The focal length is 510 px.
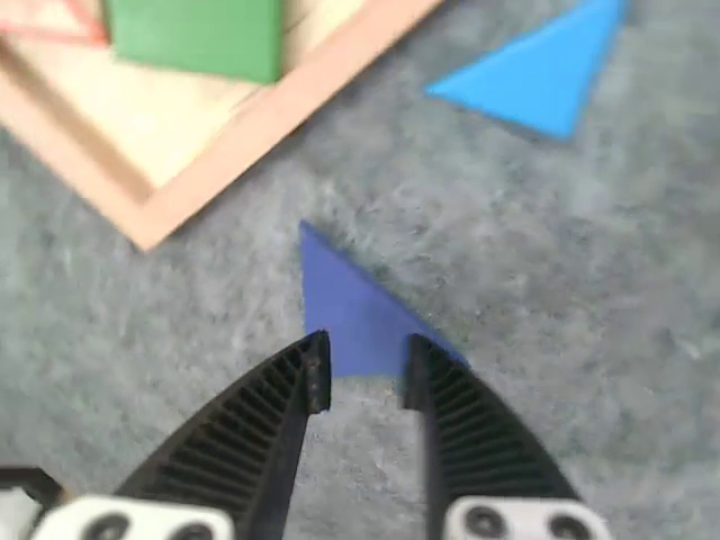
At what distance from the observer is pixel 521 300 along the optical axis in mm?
154

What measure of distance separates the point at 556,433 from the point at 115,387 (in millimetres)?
149

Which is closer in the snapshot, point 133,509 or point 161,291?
point 133,509

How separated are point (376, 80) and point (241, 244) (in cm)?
5.8

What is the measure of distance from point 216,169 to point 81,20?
0.144ft

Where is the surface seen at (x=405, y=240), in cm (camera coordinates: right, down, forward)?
(1.5, -0.7, 14.6)

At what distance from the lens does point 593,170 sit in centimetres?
13.7

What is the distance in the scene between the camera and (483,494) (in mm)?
81

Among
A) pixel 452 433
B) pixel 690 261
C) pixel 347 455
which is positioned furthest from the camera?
pixel 347 455

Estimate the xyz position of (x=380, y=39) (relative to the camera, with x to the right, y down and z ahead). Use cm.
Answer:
(0.6, -5.1, 11.6)

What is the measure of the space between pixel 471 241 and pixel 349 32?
0.065m

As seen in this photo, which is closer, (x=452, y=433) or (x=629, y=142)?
(x=452, y=433)

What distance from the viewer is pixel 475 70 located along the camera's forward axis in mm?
122

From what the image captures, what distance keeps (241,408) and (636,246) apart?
0.118m

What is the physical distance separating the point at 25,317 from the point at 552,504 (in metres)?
0.154

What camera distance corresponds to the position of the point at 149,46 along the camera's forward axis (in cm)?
11.4

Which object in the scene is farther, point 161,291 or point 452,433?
point 161,291

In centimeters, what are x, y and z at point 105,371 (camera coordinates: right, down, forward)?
(-8.0, 3.5, 16.5)

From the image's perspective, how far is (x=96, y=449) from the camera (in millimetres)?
178

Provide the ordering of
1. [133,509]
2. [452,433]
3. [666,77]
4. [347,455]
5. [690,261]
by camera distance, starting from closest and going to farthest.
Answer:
[133,509]
[452,433]
[666,77]
[690,261]
[347,455]

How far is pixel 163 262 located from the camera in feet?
0.488

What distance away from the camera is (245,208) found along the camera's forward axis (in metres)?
0.142

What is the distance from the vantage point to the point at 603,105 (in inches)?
5.14
